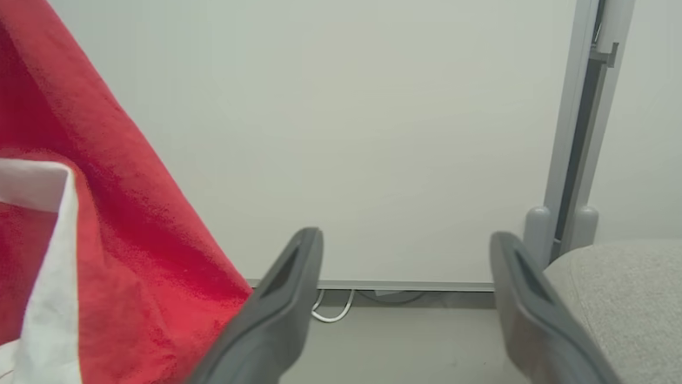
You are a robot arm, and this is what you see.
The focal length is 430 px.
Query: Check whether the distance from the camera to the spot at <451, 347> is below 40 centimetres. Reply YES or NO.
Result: NO
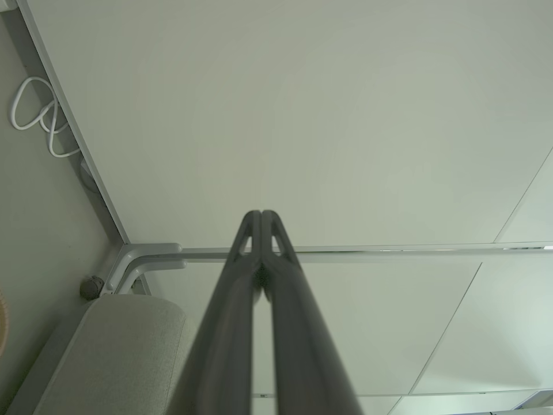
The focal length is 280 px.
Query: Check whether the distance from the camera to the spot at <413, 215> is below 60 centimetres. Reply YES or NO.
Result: NO
